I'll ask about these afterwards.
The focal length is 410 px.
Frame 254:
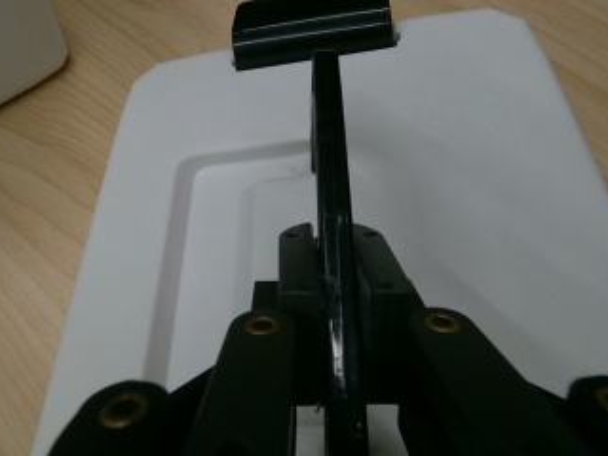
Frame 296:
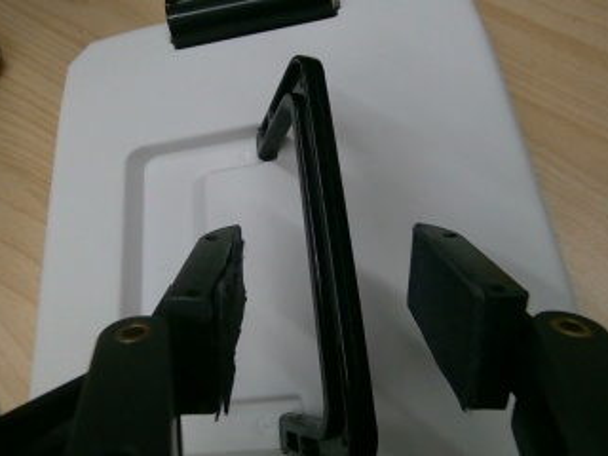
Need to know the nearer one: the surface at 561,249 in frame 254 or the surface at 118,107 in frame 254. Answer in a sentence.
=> Out of the surface at 561,249 in frame 254 and the surface at 118,107 in frame 254, closest to the camera is the surface at 561,249 in frame 254.
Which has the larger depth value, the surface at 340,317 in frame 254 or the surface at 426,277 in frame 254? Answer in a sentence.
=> Out of the surface at 340,317 in frame 254 and the surface at 426,277 in frame 254, the one further from the camera is the surface at 426,277 in frame 254.
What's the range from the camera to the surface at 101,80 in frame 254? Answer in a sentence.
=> The surface at 101,80 in frame 254 is at a depth of 223 mm.
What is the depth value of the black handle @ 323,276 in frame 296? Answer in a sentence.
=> The black handle @ 323,276 in frame 296 is at a depth of 77 mm.
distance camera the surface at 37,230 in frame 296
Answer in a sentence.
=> The photo places the surface at 37,230 in frame 296 at a depth of 183 mm.
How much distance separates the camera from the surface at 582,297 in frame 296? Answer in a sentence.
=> The distance from the camera to the surface at 582,297 in frame 296 comes out to 140 mm.
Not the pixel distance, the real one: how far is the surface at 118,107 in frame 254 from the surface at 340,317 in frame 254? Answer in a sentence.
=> Between the surface at 118,107 in frame 254 and the surface at 340,317 in frame 254, the distance is 191 mm.
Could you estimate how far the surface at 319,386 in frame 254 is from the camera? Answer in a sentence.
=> The camera depth at the surface at 319,386 in frame 254 is 77 mm.
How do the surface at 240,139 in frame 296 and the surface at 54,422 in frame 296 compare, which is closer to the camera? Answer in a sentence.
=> Checking the surface at 240,139 in frame 296 against the surface at 54,422 in frame 296, the one with less depth is the surface at 54,422 in frame 296.
